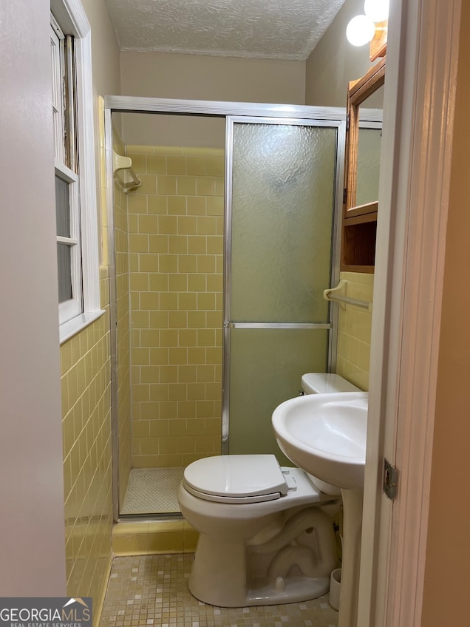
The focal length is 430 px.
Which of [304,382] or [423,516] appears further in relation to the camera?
[304,382]

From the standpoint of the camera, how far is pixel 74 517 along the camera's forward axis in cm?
131

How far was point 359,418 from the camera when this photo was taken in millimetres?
1585

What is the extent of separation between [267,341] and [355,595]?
1069 millimetres

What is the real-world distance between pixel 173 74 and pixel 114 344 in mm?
1688

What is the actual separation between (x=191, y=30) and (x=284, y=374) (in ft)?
6.23

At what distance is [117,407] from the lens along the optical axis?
7.07ft

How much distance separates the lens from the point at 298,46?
2507 millimetres

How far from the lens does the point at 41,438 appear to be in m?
0.65

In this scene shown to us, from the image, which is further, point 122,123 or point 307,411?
point 122,123

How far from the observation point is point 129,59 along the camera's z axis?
2548mm

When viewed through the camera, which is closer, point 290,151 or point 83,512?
point 83,512

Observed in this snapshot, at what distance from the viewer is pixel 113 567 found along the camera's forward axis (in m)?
1.98

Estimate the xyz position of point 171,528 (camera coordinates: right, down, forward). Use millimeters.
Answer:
(-310, 1054, 2102)

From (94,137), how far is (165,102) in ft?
1.29

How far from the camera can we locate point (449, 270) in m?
0.66

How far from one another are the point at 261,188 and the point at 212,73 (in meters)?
1.12

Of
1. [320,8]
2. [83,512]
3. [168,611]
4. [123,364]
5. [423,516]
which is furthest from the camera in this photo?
[123,364]

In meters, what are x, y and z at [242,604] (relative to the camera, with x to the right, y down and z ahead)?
(0.03, 1.20, 1.77)

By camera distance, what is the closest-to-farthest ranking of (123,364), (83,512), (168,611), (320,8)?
(83,512), (168,611), (320,8), (123,364)

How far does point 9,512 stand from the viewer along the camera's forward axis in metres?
0.52

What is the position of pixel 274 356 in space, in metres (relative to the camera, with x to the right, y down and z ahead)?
(0.19, 0.21, 2.11)

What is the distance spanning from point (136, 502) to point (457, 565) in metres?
1.96
